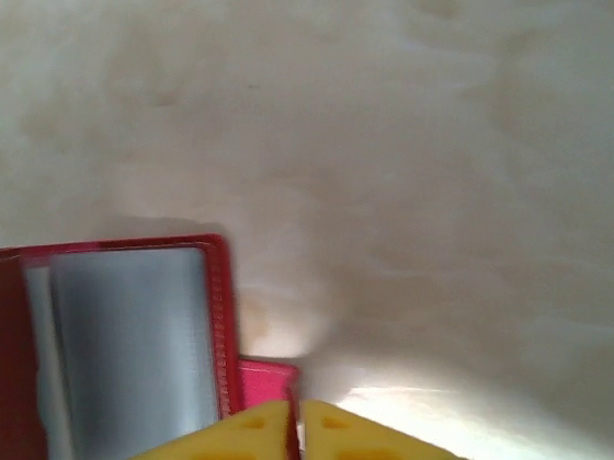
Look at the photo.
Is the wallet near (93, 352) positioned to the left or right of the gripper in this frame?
Left

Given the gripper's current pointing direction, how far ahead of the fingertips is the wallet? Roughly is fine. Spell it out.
Forty-three millimetres

